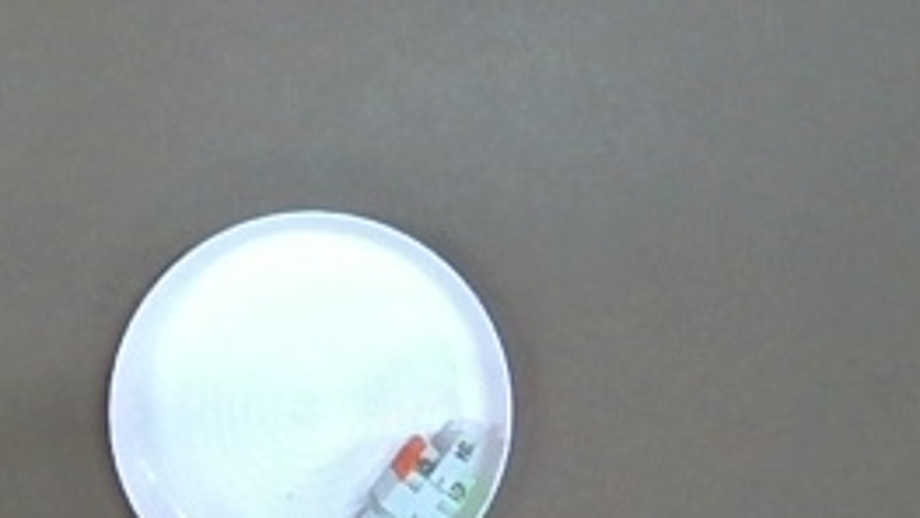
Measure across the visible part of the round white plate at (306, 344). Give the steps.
Actual size ≈ 18.3 cm
Edge pixels: (110, 413), (508, 413)
Size in pixels = 508 − 110 = 398 px
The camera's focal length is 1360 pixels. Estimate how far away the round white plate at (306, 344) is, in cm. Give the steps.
Distance from the camera = focal length × actual size ÷ size in pixels = 1360 × 18.3 ÷ 398 = 62.5 cm
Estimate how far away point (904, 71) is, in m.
0.629
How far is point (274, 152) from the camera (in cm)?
62.8
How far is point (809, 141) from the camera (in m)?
0.630
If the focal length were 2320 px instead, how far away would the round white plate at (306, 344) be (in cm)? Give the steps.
Distance from the camera = focal length × actual size ÷ size in pixels = 2320 × 18.3 ÷ 398 = 106.7 cm
